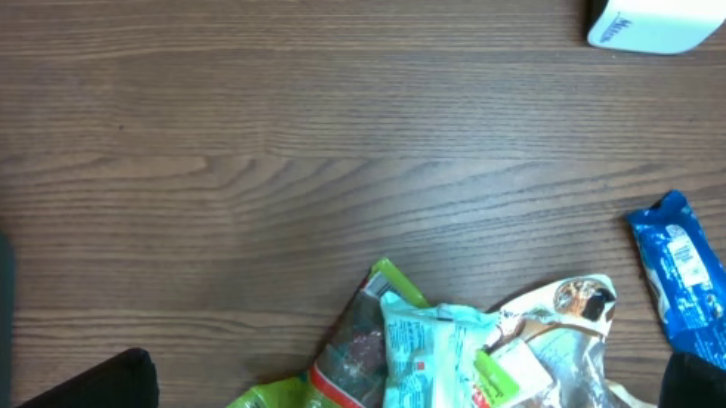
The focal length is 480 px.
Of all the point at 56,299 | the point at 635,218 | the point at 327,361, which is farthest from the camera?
the point at 56,299

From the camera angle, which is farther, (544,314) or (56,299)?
(56,299)

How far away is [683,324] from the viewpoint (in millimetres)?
346

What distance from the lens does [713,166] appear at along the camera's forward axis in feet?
1.227

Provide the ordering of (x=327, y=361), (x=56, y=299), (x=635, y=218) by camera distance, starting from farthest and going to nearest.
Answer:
(x=56, y=299) → (x=635, y=218) → (x=327, y=361)

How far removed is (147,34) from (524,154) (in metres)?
0.327

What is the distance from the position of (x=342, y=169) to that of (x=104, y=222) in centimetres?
19.7

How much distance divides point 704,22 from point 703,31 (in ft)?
0.041

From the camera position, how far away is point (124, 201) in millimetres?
404

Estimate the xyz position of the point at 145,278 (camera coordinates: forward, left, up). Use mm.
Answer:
(399, 173, -60)

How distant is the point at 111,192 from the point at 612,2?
413 mm

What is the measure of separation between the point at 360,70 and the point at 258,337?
232 millimetres

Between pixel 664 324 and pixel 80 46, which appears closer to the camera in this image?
pixel 664 324

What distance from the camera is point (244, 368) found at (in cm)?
38.9

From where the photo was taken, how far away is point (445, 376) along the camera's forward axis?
12.18 inches

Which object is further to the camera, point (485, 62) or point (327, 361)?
point (485, 62)

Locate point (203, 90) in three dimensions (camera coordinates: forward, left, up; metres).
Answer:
(0.406, 0.130, 0.093)

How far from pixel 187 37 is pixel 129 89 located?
0.208 feet

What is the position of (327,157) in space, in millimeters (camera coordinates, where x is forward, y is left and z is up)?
(396, 28, 38)

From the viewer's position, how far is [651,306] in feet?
1.214

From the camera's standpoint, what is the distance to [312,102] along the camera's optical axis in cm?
39.9

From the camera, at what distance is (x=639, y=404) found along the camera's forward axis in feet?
1.180

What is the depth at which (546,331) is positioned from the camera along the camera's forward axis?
344mm
